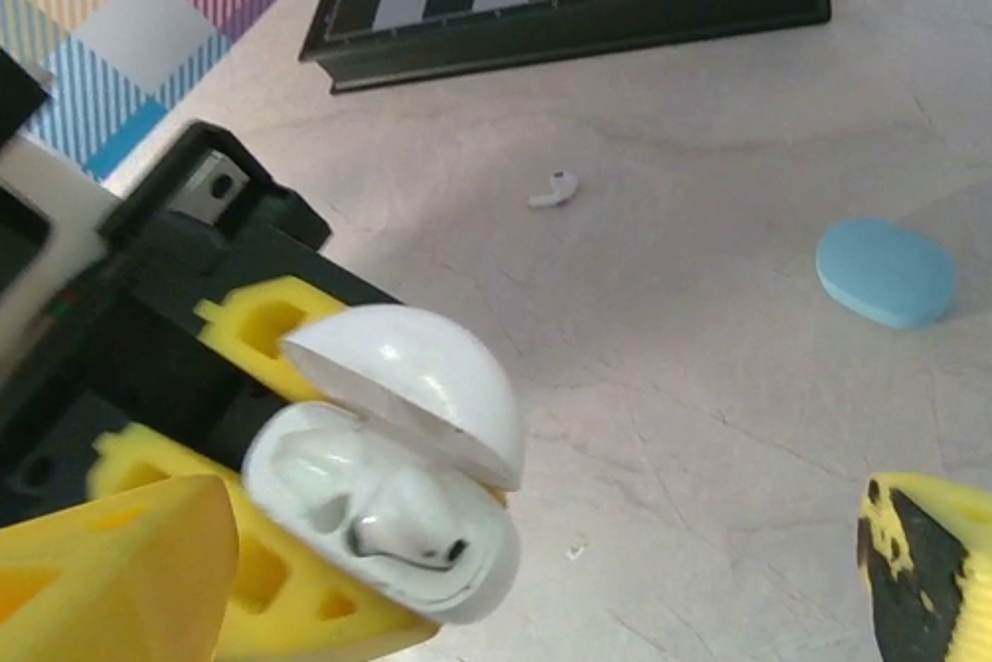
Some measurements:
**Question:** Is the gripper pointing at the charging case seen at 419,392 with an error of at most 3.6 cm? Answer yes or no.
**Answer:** Yes.

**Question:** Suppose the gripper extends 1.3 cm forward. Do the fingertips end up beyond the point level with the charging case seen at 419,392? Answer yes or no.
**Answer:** No.

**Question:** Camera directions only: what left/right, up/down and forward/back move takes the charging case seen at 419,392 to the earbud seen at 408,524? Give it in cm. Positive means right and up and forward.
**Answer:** -0.2, -2.1, 0.4

